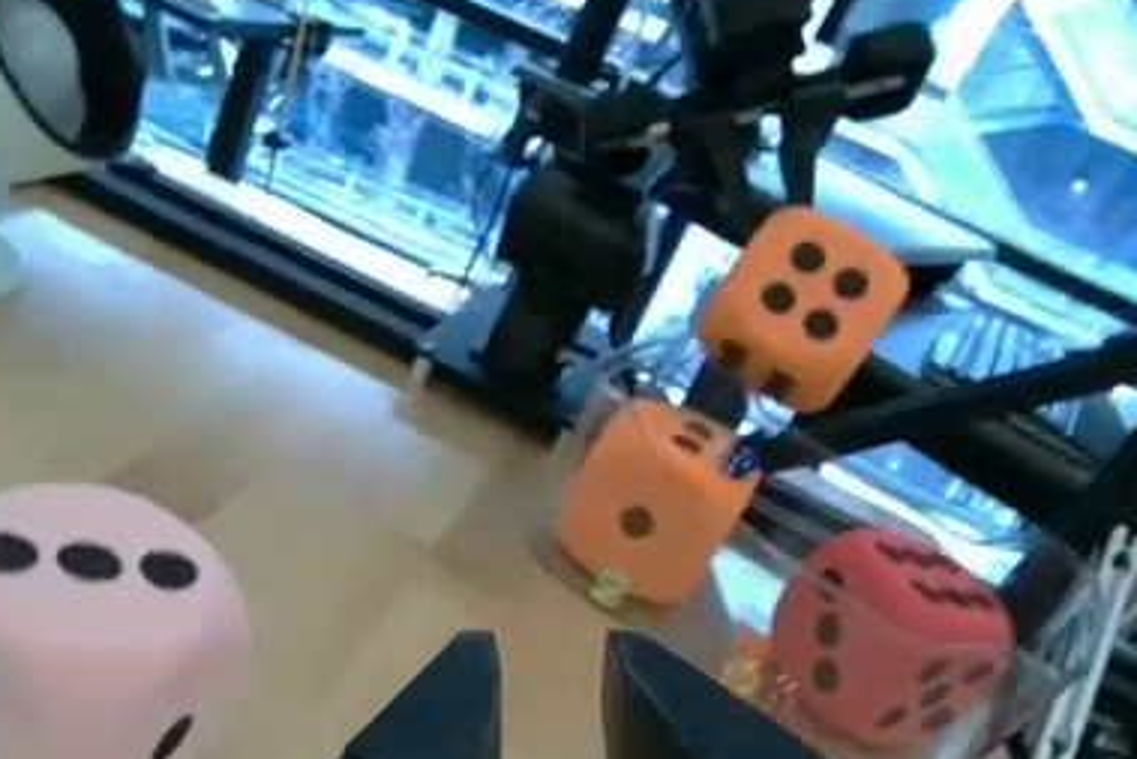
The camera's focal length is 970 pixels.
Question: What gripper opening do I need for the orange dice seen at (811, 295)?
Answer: 8.2 centimeters

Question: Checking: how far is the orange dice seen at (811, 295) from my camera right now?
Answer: 49.9 centimeters

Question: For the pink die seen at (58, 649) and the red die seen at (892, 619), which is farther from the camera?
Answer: the red die

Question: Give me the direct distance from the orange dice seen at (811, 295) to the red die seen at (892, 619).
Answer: 16.9 centimeters

